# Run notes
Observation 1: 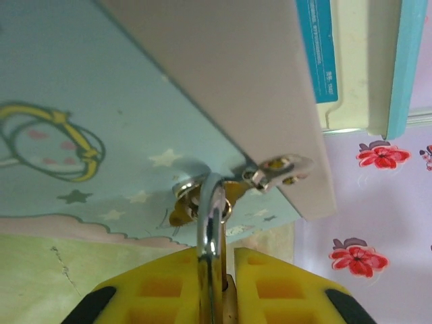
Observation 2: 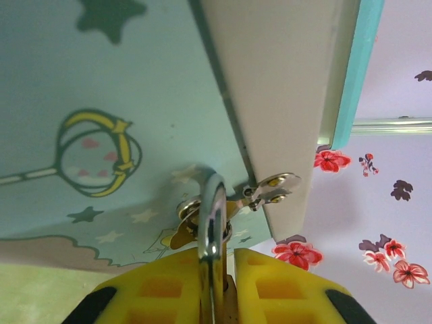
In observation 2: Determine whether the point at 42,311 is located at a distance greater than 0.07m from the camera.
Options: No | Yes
Yes
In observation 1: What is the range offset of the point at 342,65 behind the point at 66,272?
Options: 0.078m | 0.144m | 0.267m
0.144m
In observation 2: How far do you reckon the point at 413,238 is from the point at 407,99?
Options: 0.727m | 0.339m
0.339m
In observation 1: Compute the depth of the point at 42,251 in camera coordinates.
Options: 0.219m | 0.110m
0.110m
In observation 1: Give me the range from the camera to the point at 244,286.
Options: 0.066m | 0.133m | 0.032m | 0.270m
0.066m
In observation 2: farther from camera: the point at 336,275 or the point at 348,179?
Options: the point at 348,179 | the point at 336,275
the point at 348,179
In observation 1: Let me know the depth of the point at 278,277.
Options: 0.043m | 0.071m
0.071m
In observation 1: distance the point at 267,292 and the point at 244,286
0.008m
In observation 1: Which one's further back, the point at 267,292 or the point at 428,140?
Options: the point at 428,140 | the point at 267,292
the point at 428,140
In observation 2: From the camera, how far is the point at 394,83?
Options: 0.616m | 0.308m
0.616m
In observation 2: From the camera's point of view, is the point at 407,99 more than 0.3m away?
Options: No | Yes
Yes
